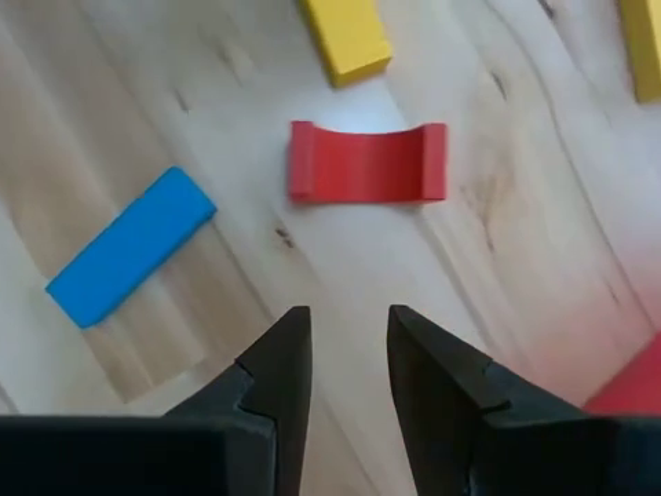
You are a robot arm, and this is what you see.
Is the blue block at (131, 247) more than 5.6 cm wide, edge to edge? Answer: no
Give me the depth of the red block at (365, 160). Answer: 19.0 cm
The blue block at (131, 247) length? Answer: 7.6 cm
